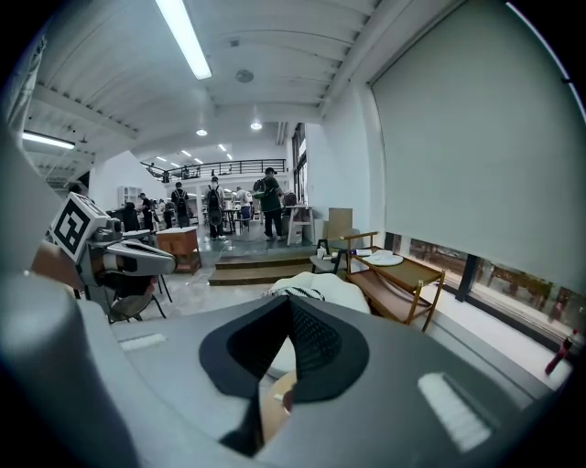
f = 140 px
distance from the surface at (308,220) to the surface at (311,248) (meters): 0.53
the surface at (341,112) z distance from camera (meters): 1.53
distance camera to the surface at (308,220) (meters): 2.62
